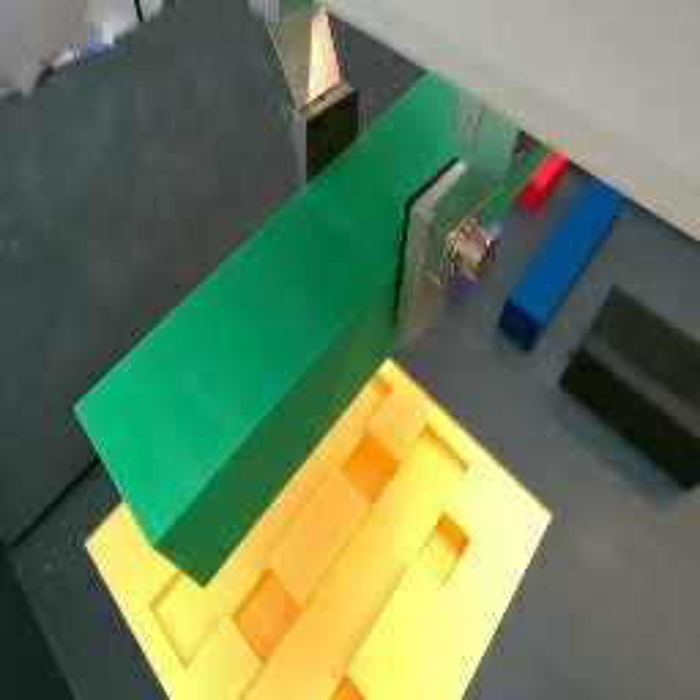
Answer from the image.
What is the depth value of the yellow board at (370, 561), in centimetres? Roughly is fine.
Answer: 30 cm.
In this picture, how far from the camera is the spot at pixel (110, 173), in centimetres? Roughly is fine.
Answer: 37 cm.
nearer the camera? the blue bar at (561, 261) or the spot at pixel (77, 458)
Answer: The spot at pixel (77, 458).
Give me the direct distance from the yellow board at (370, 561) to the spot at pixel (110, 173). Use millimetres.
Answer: 322 mm.
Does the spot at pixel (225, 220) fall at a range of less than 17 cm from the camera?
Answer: No.
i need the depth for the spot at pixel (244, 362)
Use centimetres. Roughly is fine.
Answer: 12 cm.
